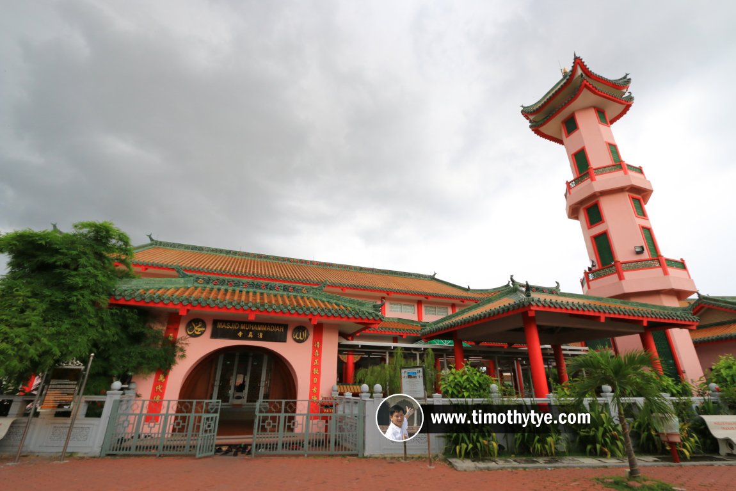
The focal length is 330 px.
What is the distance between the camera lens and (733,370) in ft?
33.4

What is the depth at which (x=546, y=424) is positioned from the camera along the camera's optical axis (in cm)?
828

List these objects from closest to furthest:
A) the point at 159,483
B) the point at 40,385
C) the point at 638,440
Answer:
1. the point at 159,483
2. the point at 40,385
3. the point at 638,440

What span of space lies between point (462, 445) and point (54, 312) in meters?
9.63

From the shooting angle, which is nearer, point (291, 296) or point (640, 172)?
point (291, 296)

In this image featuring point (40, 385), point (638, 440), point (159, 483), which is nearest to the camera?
point (159, 483)

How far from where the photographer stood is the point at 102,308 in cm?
789

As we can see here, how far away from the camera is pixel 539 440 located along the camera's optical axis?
8070mm

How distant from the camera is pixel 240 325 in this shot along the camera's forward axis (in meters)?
9.74

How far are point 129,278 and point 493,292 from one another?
23.8 metres

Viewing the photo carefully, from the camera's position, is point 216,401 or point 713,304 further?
point 713,304

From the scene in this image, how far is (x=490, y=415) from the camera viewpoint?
8109 mm

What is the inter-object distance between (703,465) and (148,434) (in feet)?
42.0

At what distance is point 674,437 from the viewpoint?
24.1 ft

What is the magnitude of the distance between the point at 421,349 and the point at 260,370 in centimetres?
708

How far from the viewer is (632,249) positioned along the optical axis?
17547 millimetres

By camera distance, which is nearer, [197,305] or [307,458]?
[307,458]

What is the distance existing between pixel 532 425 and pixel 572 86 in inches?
849

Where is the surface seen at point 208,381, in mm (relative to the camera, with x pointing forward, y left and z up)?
(10617, 5188, -4429)

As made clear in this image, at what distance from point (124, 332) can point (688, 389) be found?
16.5 meters

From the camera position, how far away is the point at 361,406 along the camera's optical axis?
791cm

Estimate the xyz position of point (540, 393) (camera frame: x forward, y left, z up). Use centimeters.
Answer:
(955, -504, -432)

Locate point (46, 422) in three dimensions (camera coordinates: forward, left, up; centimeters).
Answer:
(724, 712, -393)
